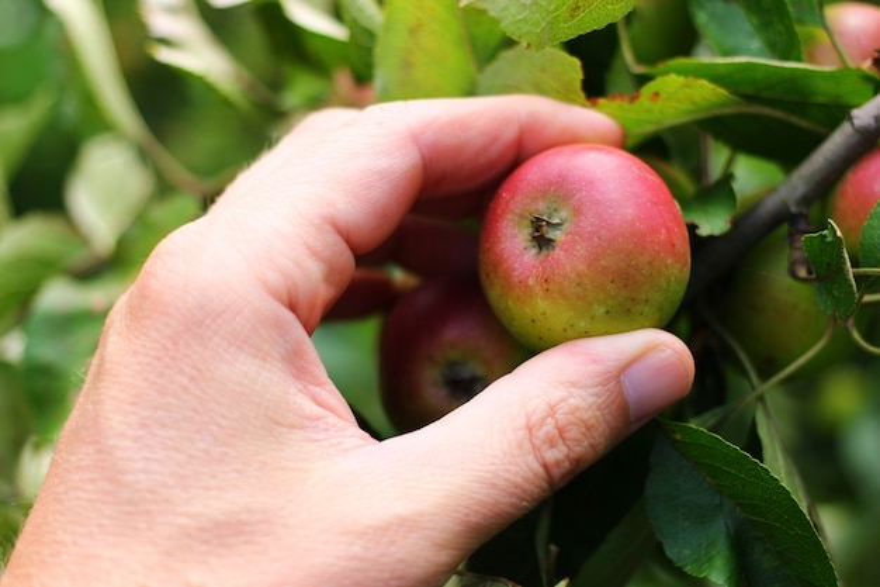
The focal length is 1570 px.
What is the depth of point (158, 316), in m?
0.33
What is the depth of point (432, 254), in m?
0.43
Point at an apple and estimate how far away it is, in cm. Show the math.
Position in the image: (582, 247)
Edges: (481, 269), (683, 224)
Size in the image = √((683 - 481)² + (269 - 224)²) = 207 px
Real size ≈ 4.5 cm
Distance from the camera = focal length · real size / size in the image = 1570 · 4.5 / 207 = 34.1 cm
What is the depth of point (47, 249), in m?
0.48
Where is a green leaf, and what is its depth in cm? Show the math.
Position in the image: (778, 103)
Edges: (651, 72), (870, 97)
Size in the image = √((870 - 651)² + (97 - 72)²) = 220 px
Real size ≈ 5.1 cm
Distance from the camera = focal length · real size / size in the image = 1570 · 5.1 / 220 = 36.4 cm
